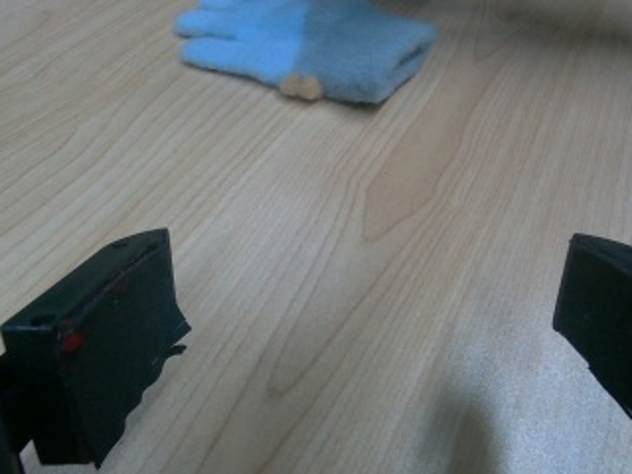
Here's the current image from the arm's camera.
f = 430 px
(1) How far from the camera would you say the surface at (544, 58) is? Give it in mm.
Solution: 215 mm
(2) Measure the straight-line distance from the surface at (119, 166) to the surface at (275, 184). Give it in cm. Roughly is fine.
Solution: 6 cm
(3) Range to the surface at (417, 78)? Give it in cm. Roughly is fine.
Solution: 20 cm
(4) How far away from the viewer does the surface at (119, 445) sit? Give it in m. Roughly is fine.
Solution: 0.11 m
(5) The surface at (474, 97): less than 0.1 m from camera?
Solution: no
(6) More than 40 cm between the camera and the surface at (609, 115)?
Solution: no
